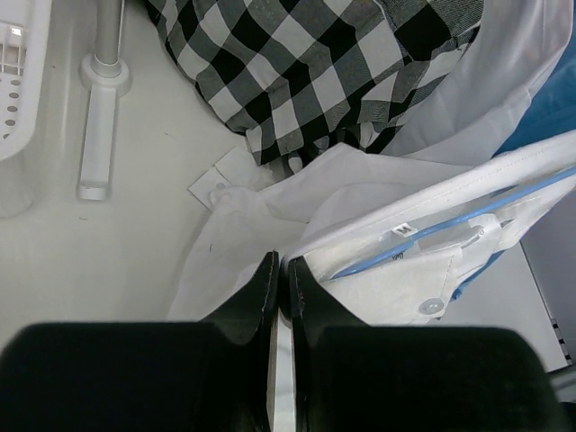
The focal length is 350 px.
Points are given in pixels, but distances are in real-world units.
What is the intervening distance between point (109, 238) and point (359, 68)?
33.5cm

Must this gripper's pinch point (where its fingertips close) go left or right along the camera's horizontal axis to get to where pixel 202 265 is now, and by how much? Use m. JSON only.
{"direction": "left", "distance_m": 0.101}

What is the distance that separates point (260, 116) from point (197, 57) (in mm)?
119

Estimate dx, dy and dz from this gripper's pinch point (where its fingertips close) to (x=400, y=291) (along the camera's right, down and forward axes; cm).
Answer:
(5.5, 1.5, 1.8)

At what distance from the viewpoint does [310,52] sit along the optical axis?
404 millimetres

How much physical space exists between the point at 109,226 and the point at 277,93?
0.272m

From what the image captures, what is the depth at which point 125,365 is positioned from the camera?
0.032 meters

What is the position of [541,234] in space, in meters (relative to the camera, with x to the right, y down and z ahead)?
(0.556, 0.033, 0.765)

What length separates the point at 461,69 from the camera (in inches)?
14.30

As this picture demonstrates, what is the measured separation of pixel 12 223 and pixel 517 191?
17.89 inches

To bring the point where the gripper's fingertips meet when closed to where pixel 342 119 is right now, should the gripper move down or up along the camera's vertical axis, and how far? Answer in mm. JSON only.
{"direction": "up", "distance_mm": 131}

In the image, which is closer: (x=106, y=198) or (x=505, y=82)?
(x=505, y=82)

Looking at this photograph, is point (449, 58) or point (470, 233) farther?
point (449, 58)

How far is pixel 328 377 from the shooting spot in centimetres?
3.3

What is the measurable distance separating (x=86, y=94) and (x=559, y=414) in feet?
1.776

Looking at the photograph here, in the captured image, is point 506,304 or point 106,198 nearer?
point 106,198

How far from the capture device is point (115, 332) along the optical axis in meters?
0.034

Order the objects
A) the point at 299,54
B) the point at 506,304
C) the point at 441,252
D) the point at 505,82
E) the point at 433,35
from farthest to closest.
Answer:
the point at 506,304 → the point at 299,54 → the point at 505,82 → the point at 433,35 → the point at 441,252

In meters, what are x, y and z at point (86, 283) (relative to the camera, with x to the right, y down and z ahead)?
(-0.220, 0.069, 0.378)

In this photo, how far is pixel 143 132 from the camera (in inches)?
18.44

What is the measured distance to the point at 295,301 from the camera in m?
0.095

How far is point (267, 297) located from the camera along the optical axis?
9.7 cm

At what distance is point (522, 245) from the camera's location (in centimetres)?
75.6

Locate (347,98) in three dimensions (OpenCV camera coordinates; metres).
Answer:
(0.064, -0.132, 0.382)

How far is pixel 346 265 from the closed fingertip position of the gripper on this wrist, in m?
0.028

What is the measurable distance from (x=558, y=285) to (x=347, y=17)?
0.729 m

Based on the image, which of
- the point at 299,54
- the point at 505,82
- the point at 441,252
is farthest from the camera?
the point at 299,54
